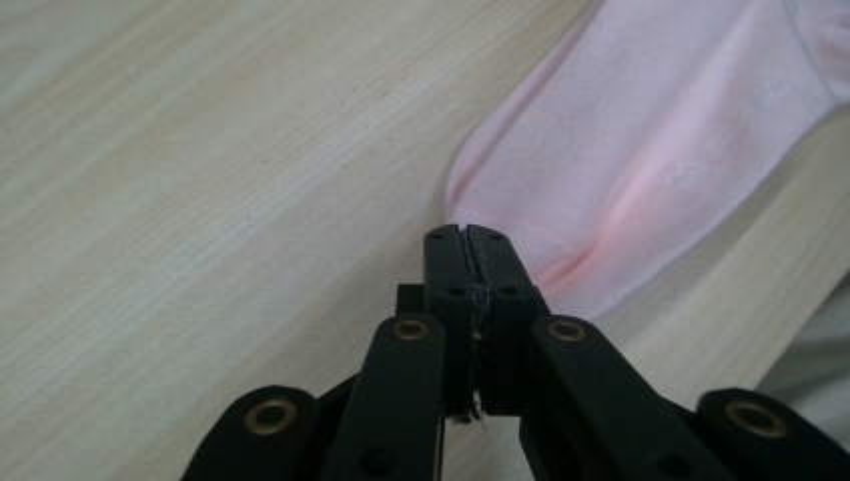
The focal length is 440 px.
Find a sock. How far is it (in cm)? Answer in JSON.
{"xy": [662, 151], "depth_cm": 13.0}
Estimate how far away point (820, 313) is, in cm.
14.8
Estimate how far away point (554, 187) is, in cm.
12.5
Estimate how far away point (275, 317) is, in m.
0.127
